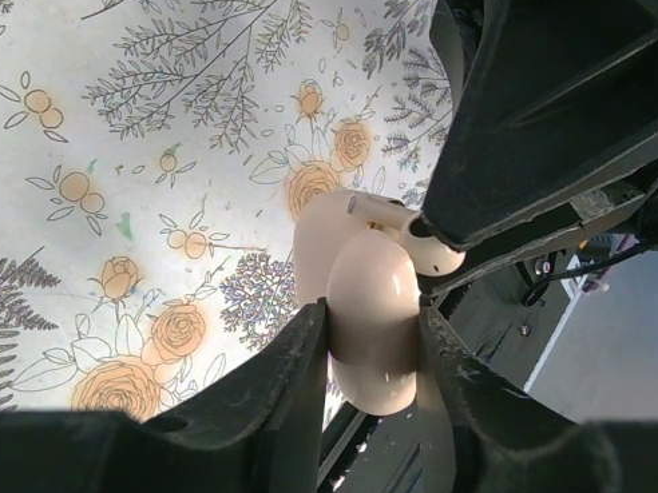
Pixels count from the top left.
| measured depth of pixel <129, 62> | 26.4cm |
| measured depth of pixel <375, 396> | 14.0cm |
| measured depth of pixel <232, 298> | 30.4cm |
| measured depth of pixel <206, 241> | 29.3cm |
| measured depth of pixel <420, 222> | 13.2cm |
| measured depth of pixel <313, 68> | 32.5cm |
